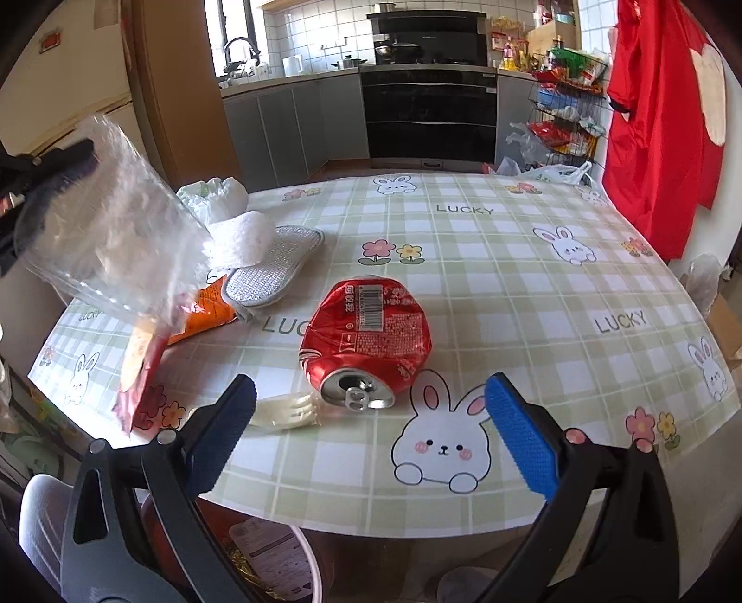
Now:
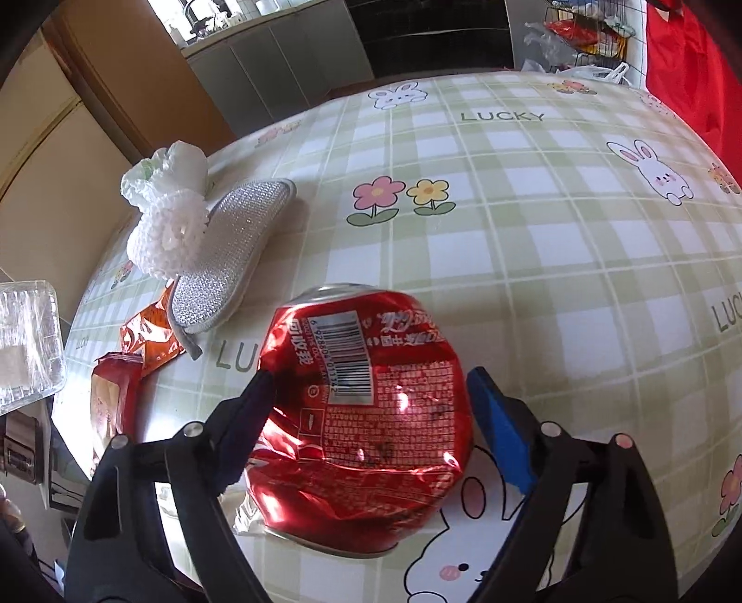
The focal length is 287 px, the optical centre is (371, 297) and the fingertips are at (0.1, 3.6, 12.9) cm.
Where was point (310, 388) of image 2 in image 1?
[348, 324]
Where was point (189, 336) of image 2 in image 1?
[245, 307]
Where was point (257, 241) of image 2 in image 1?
[301, 260]
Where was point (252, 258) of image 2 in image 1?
[297, 268]
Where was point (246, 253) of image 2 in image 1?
[294, 264]
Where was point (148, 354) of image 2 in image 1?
[189, 322]
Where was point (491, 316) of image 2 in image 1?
[439, 313]
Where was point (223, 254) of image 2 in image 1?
[275, 263]
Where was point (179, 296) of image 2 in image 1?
[235, 283]
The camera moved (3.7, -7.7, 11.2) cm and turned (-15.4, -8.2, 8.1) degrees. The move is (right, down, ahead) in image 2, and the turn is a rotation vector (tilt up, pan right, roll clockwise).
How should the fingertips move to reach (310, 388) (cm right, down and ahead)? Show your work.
In image 1: (348, 324)
Lens distortion: small
Corrected for the turn = (348, 324) rotated by (15.4, 8.2, -8.1) degrees = (388, 246)
Parallax in y = 246 − 388 = -142 px
Pixels from centre = 246 − 297 = -51 px
Depth = (focal length × move down − pixels from centre × move ahead) ÷ parallax = (287 × (-7.7) − (-51) × 11.2) ÷ (-142) = (-2209.9 − (-571.2)) ÷ (-142) = -1638.7 ÷ (-142) = 11.5 cm
Right of the camera ≈ -2.6 cm
Down from the camera ≈ 3.8 cm
From the fingertips = (right, down, depth) − fingertips = (-2.6, 3.8, 11.5) − (0.1, 3.6, 12.9) = (-2.7, 0.2, -1.4) cm
Is that point where the fingertips would close? maybe
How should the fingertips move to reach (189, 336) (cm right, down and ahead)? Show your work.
In image 1: (245, 307)
Lens distortion: too large to triangulate
Estimated depth ≈ 17.2 cm
Right of the camera ≈ -12.9 cm
Down from the camera ≈ 2.8 cm
From the fingertips = (right, down, depth) − fingertips = (-12.9, 2.8, 17.2) − (0.1, 3.6, 12.9) = (-13.0, -0.8, 4.3) cm
Is that point where the fingertips would close? no
